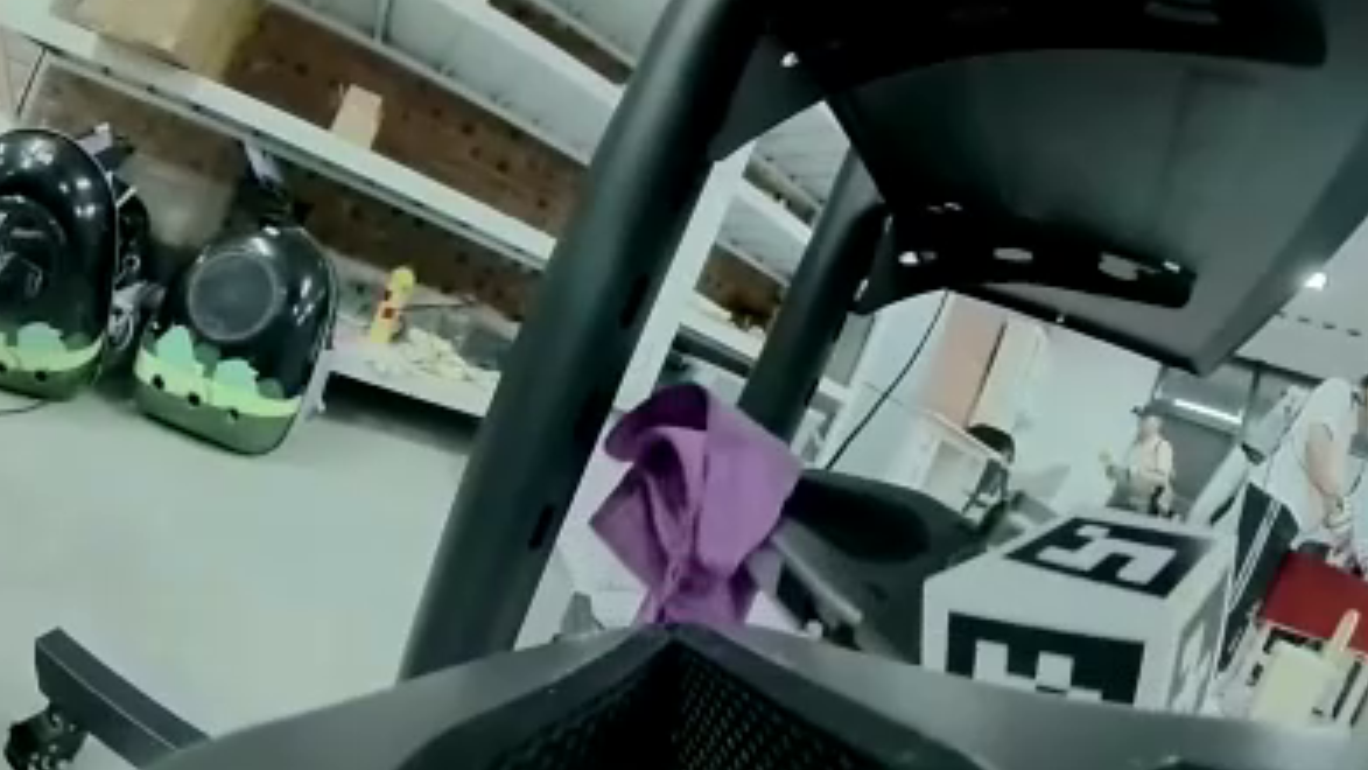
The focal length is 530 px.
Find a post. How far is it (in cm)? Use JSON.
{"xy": [656, 159], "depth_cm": 19.6}
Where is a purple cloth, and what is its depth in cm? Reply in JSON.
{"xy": [725, 498], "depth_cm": 20.3}
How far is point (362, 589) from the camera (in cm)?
63.6
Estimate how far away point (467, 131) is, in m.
1.636
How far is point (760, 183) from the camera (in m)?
2.323
